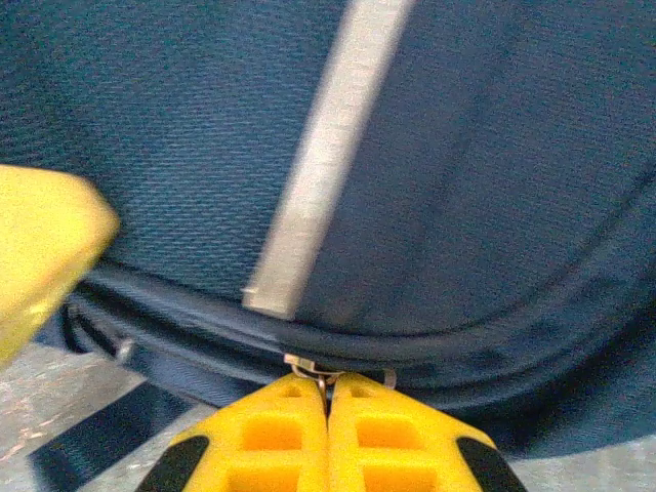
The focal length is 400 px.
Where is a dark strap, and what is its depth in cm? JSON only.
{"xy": [147, 410], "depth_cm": 18.6}
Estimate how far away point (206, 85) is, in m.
0.078
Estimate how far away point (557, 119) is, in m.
0.080
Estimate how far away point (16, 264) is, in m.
0.068
